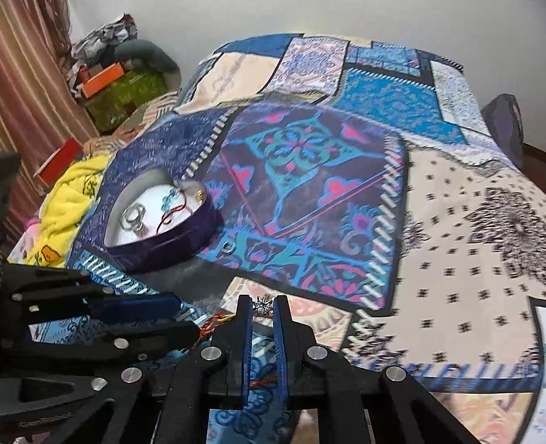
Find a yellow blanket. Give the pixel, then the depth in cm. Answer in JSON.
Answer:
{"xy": [67, 211], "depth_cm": 42.2}

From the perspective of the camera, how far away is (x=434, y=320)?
11.4 cm

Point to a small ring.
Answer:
[227,246]

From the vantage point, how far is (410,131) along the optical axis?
1.149 ft

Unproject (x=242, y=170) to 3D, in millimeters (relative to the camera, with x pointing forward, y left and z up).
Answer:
(246, 30, 51)

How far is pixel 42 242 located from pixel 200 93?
0.503 m

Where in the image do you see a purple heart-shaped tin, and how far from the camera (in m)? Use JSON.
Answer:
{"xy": [180, 245], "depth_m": 0.190}

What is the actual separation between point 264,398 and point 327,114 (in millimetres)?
292

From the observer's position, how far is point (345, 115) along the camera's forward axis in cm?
29.3

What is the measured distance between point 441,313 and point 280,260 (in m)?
0.119

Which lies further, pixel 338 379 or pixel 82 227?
pixel 82 227

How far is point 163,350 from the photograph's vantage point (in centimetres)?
10.9

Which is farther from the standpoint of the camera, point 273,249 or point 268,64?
point 268,64

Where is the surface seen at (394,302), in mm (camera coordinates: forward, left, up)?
(147, -80, -51)

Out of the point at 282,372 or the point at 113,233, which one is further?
the point at 113,233

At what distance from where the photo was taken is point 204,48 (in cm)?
131.3

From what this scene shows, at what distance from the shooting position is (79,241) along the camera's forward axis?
0.778ft

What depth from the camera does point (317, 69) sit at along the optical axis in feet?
1.773

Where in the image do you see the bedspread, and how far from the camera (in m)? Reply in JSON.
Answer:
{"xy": [452, 216], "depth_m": 0.173}

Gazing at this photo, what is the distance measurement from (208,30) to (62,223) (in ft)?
4.685

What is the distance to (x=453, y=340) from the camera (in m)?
0.096
